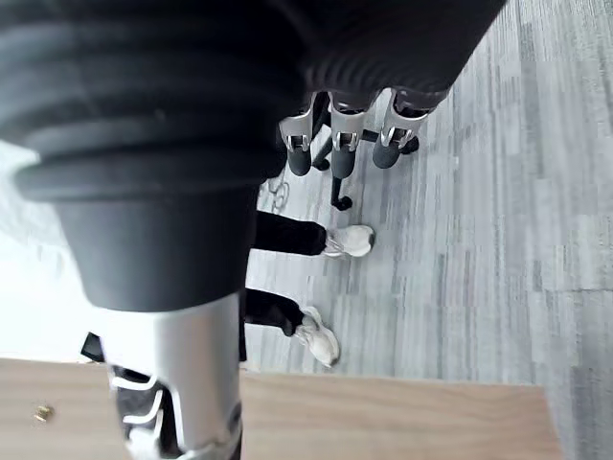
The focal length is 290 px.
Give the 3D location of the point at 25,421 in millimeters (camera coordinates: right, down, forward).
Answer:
(-185, 121, 189)

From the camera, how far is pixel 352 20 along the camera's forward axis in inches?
2.47

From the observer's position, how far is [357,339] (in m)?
0.98

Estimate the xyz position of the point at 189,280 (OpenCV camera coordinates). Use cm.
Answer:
(-2.4, 0.8, 6.3)

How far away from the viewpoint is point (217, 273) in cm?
6.6

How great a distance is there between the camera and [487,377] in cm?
63.2

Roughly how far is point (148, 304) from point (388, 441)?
352 mm

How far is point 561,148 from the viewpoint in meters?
0.61

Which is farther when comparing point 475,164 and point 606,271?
point 475,164

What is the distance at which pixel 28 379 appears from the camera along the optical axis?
0.20 meters

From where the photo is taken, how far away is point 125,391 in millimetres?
70

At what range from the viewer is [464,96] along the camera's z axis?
871 millimetres

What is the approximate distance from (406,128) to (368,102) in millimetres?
31

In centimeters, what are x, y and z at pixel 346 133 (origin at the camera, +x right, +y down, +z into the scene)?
(2.6, -5.9, 15.6)

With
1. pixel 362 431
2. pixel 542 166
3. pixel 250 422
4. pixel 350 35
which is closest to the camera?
pixel 350 35

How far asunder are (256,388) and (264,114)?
0.27m

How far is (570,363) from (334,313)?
700 mm

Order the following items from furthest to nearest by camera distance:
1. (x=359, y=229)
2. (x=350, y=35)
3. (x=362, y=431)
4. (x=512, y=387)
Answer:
(x=359, y=229)
(x=512, y=387)
(x=362, y=431)
(x=350, y=35)

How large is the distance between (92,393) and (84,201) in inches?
8.98

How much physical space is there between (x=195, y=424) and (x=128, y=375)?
2.0 cm

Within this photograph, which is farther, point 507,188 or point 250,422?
point 507,188

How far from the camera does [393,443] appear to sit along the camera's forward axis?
0.32 meters
